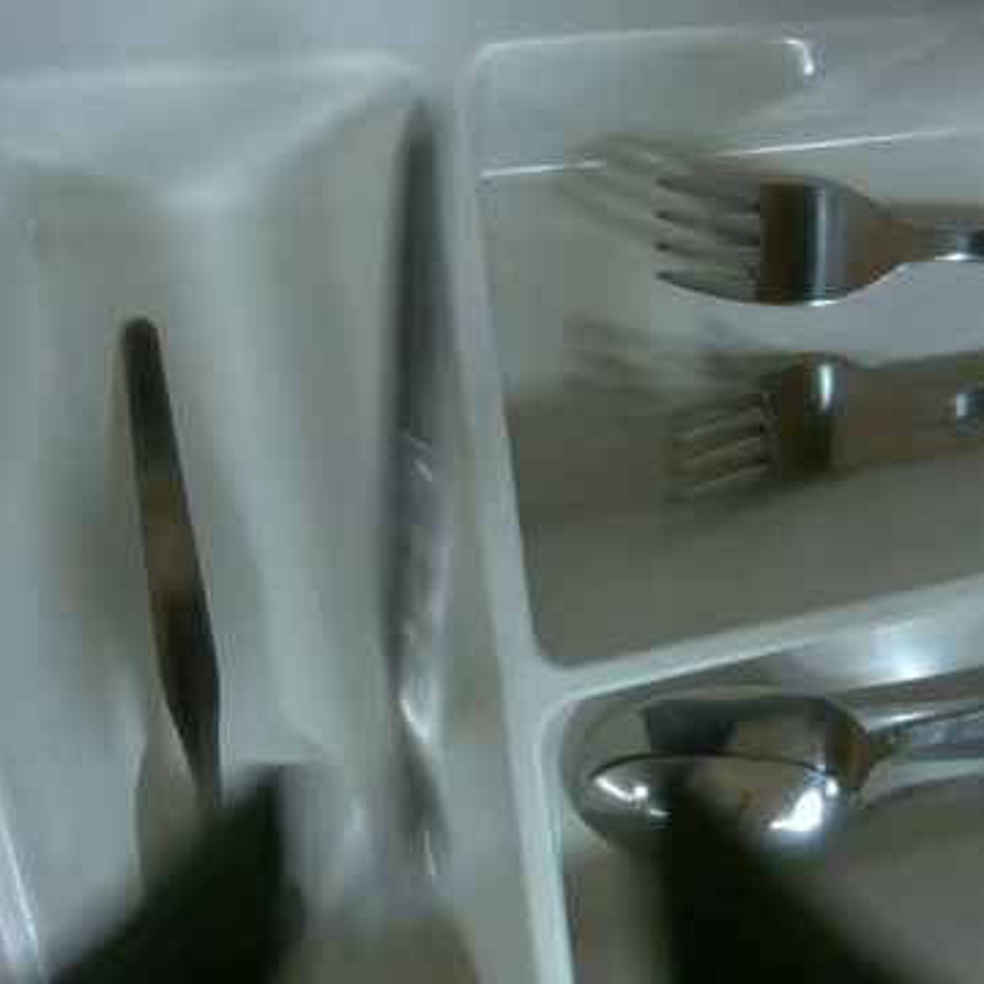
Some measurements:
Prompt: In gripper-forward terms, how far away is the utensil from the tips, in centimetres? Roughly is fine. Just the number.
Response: 7

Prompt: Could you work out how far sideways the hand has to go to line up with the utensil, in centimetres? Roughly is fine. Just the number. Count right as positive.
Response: -6

